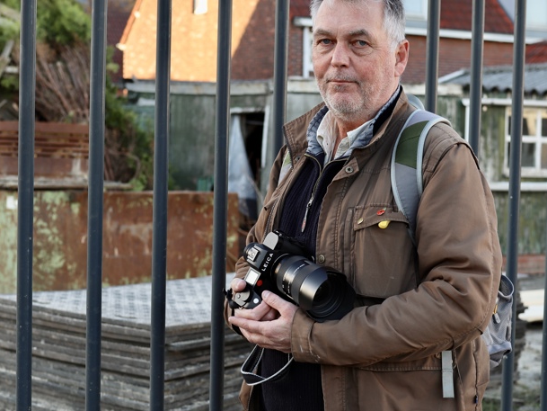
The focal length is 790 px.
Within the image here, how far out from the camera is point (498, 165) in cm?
1453

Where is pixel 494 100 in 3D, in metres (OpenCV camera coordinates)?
(3.92, -1.86, 14.01)

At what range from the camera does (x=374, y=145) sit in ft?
6.38

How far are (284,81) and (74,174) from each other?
24.9 feet

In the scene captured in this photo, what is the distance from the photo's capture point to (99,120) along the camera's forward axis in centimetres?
202

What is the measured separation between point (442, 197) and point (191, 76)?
15015 millimetres

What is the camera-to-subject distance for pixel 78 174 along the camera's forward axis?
374 inches

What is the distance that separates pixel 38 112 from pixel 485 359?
10338mm

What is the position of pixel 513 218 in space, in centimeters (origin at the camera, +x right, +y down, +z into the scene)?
(79, 4, 262)

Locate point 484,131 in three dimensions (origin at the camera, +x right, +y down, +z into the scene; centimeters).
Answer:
(387, -135, 1450)

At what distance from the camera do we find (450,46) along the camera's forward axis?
62.4ft

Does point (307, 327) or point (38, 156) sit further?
point (38, 156)

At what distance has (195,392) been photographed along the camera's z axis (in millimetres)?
3697

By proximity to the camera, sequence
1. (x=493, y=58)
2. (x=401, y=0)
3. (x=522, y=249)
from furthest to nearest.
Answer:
(x=493, y=58) → (x=522, y=249) → (x=401, y=0)

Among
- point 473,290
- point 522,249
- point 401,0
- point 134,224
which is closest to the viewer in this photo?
point 473,290

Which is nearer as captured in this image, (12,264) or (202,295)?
(202,295)

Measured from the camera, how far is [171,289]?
470 centimetres

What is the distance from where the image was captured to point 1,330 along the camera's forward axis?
430cm

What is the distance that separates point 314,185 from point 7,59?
10.7 meters

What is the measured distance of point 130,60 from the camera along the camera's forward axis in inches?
703

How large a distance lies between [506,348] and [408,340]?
1.50 feet

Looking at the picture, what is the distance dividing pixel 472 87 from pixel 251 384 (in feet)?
3.89
